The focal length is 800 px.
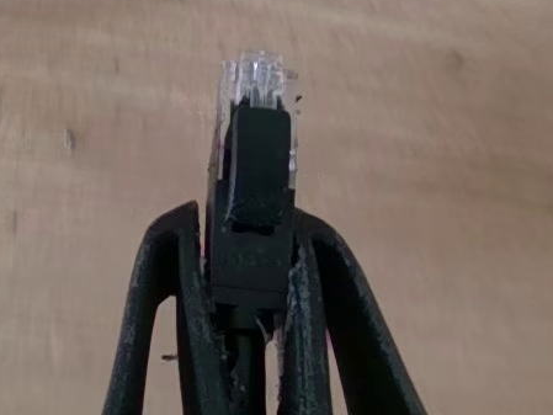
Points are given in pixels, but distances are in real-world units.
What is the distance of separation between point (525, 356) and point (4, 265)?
0.121 metres

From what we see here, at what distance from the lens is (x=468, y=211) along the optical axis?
0.632 ft

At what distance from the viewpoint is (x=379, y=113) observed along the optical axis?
0.186 metres

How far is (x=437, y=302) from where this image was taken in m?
0.190

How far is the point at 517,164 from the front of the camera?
0.642 ft

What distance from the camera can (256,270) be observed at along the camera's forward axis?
0.376 ft

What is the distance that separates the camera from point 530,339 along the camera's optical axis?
7.73 inches

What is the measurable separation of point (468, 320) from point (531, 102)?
0.052 metres

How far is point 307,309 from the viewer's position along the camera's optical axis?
0.353 ft

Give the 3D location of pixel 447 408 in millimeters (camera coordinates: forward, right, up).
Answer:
(190, 39, -47)

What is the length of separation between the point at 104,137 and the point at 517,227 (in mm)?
98

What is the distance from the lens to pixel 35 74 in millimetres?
166

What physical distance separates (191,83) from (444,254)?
69mm

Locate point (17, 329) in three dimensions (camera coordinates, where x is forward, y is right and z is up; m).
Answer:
(0.166, -0.055, -0.026)

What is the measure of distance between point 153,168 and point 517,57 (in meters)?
0.087

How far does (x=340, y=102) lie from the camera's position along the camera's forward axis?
0.184 m

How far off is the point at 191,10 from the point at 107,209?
4.6cm

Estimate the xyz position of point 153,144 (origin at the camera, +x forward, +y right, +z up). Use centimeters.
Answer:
(17.3, -2.6, 1.3)
